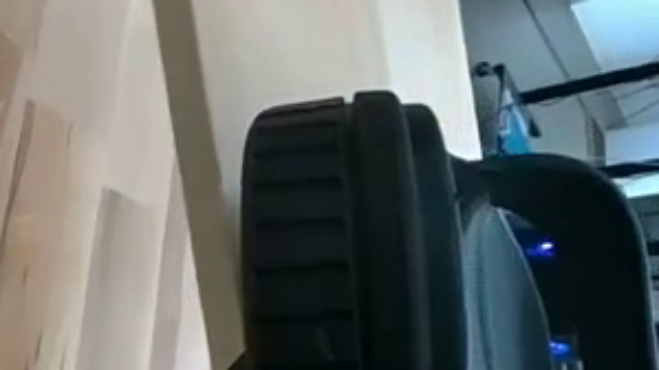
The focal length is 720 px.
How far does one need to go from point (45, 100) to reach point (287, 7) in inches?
6.08

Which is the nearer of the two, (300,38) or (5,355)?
(300,38)

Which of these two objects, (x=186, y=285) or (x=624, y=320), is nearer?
(x=624, y=320)

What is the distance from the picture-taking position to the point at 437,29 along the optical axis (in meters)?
0.307

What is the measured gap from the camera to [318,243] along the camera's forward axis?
8.2 centimetres

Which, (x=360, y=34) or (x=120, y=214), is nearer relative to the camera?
(x=360, y=34)

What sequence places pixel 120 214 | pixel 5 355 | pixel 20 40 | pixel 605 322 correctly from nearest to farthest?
pixel 605 322 → pixel 5 355 → pixel 20 40 → pixel 120 214

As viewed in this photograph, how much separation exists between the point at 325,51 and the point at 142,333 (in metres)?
0.184

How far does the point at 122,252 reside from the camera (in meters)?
0.334

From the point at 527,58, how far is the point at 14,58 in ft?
14.798

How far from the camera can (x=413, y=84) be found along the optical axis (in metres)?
0.275

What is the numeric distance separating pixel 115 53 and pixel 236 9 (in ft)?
0.618

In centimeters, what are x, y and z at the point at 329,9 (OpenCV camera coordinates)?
(-0.1, -5.3, 22.6)

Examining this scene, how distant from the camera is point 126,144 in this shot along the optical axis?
34.7 cm

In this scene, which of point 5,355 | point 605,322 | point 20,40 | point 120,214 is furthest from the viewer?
point 120,214

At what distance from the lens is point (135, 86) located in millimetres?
360

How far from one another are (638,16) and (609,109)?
67.0cm

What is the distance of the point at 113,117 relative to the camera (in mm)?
343

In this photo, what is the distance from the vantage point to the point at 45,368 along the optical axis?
0.933 ft

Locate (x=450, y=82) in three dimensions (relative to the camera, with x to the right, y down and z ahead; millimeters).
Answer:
(50, -42, 314)

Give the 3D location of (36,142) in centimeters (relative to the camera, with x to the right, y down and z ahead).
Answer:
(-12.6, -1.9, 30.1)

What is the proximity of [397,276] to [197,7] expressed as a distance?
0.359 feet

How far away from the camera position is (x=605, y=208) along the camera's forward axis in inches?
6.57
